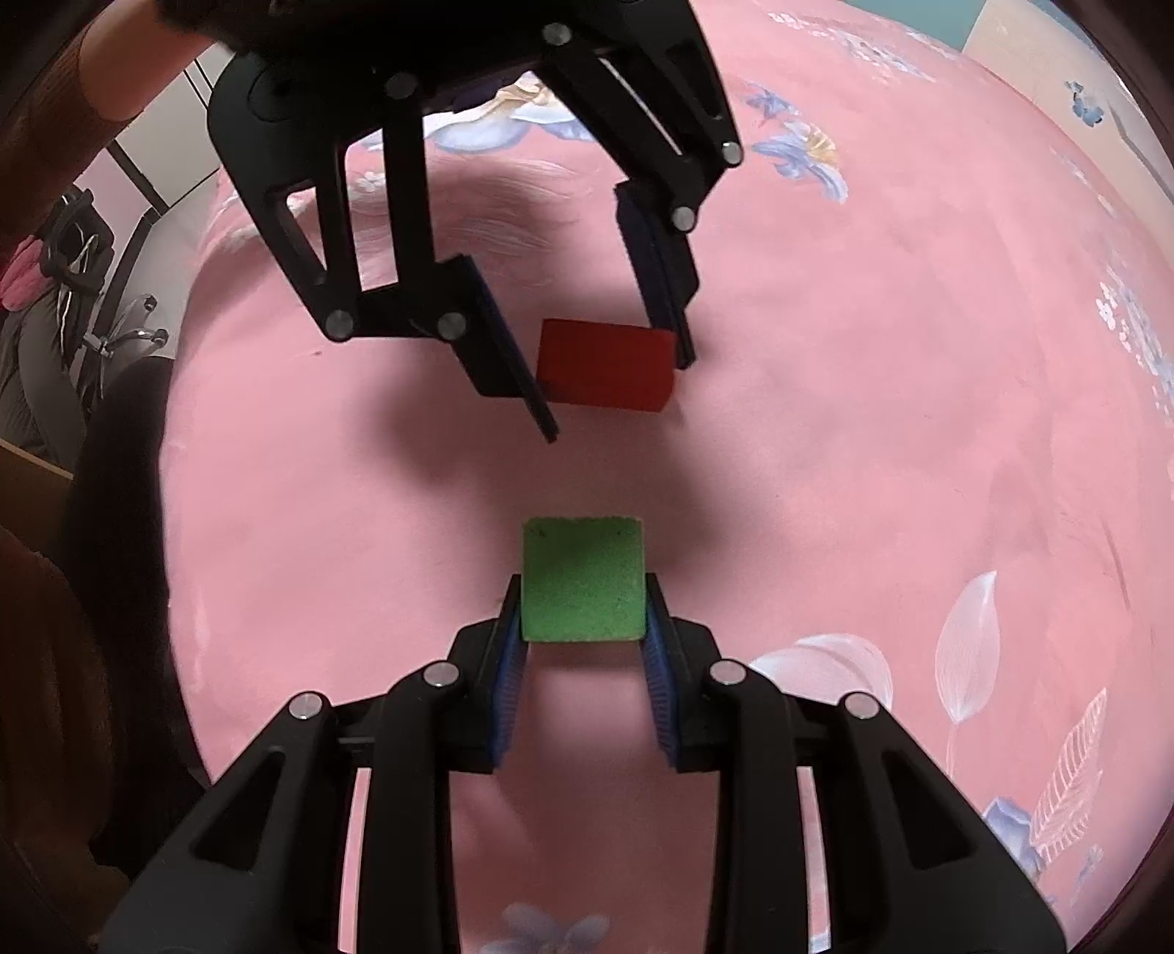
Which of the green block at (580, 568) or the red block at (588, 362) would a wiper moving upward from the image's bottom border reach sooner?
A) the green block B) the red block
A
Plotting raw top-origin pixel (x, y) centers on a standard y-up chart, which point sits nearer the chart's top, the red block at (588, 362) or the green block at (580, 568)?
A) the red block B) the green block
B
